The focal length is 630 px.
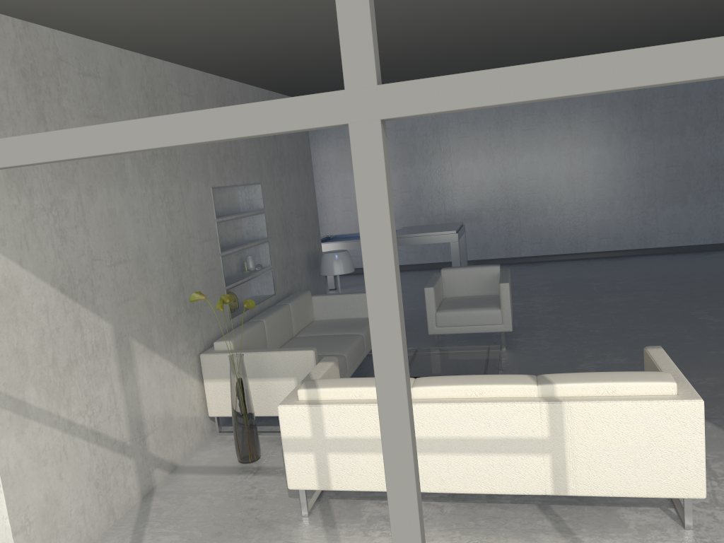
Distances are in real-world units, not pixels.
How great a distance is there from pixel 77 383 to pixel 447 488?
1.85m

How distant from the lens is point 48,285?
2910 mm

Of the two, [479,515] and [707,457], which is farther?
[707,457]

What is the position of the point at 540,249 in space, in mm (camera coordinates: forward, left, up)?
(9912, -2822, 352)

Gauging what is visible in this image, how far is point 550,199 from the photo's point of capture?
32.0ft

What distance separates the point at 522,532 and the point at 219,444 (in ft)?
6.97

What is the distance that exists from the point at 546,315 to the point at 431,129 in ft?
14.6

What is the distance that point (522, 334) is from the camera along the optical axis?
5986 mm

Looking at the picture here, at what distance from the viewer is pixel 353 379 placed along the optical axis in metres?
3.10

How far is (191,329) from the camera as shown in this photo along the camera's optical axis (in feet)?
13.6

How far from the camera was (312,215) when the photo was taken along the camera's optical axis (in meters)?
6.73

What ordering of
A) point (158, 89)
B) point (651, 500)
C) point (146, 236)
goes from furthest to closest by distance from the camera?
1. point (158, 89)
2. point (146, 236)
3. point (651, 500)

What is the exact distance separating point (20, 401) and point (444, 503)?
6.61 feet

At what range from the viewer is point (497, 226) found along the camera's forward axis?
394 inches

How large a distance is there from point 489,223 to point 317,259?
414cm

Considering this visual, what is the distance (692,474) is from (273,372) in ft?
7.96

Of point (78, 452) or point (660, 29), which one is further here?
point (660, 29)

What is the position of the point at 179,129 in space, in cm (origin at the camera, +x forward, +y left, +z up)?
(100, 29, 23)

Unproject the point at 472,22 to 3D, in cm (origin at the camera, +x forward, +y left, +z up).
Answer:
(387, -68, 153)

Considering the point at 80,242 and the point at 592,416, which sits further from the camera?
the point at 80,242

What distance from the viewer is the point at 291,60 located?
4447 mm

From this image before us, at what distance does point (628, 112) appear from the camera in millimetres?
9283

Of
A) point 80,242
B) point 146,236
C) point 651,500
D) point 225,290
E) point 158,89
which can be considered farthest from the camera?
point 225,290
